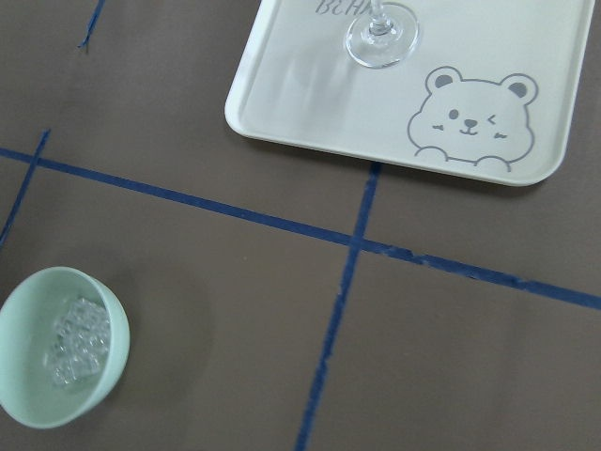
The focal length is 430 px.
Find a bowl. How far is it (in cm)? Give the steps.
Position in the image: (40, 404)
Edge pixels: (64, 267), (64, 424)
Span in the image = 424 - 267 = 157 px
Physical span ≈ 13.5 cm
Depth = focal length · physical span / span in the image = 430 · 13.5 / 157 = 37.0 cm
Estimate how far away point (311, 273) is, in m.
0.387
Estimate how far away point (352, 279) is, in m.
0.375
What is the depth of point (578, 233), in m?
0.334
